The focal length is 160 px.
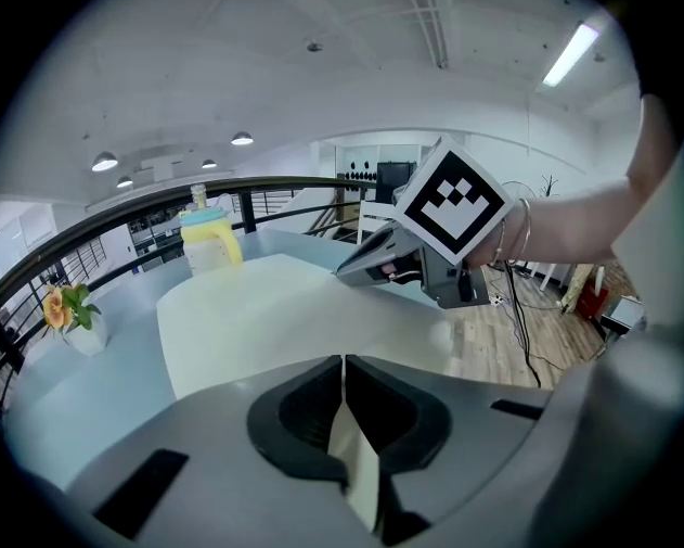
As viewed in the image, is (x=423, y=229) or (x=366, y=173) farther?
(x=366, y=173)

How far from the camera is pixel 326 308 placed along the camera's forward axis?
0.17 meters

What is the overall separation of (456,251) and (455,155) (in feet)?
0.21

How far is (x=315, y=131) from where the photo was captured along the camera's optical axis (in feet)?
10.01

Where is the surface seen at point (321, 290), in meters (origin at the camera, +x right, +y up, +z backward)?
(-0.025, -0.020, -0.198)

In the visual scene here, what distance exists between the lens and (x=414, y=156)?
3894 mm

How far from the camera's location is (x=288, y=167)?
3.98m

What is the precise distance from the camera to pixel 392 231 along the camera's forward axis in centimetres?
17.6

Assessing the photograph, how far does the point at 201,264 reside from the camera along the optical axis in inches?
10.51

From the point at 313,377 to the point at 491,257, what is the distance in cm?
17.9

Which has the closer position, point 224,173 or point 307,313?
point 307,313

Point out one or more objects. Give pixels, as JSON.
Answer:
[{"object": "strip light", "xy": [569, 55]}]

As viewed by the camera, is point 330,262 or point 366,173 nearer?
point 330,262

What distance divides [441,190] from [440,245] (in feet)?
0.13

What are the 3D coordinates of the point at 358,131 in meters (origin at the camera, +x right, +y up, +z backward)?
(0.346, 3.010, -2.809)

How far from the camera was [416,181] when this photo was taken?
9.2 centimetres

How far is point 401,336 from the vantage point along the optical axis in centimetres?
14.9

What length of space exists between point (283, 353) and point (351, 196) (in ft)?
13.87
